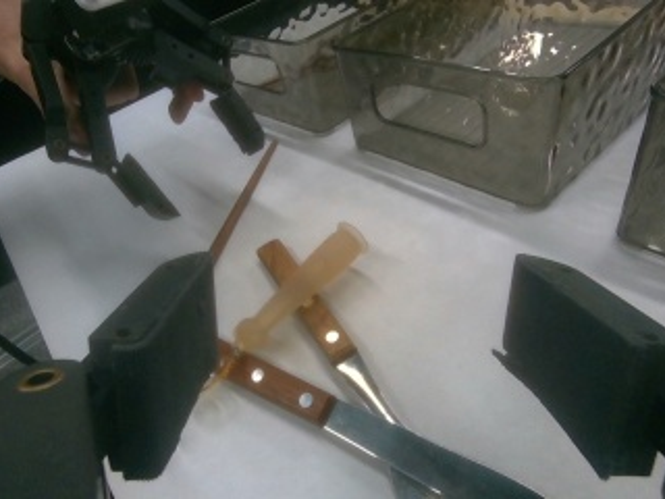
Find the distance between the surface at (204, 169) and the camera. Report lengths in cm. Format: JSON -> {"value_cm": 37.0}
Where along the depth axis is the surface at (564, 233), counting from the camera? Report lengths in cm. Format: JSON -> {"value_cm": 23.7}
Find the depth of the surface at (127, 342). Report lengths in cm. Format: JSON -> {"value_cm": 6.7}
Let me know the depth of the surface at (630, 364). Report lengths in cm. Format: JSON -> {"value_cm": 6.7}
